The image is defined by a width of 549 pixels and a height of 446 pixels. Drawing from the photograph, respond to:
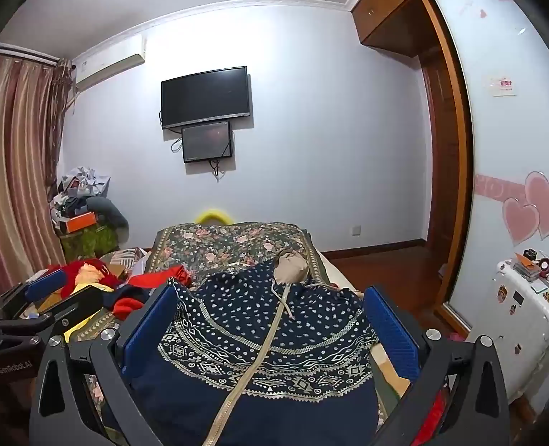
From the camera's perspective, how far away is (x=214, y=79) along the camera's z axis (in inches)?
56.56

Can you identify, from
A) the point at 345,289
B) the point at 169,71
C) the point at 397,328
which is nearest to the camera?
the point at 397,328

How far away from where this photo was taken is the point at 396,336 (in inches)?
3.03

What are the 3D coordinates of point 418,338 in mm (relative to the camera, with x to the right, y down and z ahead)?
(58, 46, 66)

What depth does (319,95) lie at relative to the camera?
5.210 ft

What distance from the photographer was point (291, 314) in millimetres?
518

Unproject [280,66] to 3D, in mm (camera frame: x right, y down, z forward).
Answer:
(59, -1299, 1497)

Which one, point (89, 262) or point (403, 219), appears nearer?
point (89, 262)

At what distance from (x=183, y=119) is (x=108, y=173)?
0.91m

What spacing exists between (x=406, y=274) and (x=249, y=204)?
1.44 metres

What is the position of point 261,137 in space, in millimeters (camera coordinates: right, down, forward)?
(-98, -677, 1659)

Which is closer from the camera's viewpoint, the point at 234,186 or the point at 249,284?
the point at 249,284

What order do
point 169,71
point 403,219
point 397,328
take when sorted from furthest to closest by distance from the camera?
point 403,219 > point 169,71 > point 397,328

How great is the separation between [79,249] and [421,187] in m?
3.23

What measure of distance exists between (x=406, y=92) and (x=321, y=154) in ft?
3.83

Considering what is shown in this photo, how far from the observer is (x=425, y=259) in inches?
67.75

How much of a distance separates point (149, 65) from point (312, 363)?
2308 millimetres

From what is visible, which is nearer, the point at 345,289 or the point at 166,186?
the point at 345,289

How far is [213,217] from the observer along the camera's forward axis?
1.80 metres

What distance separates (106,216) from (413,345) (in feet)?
6.94

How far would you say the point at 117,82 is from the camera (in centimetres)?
137.6

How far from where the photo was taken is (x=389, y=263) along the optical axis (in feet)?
5.76

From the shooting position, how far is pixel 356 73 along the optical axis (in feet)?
5.06
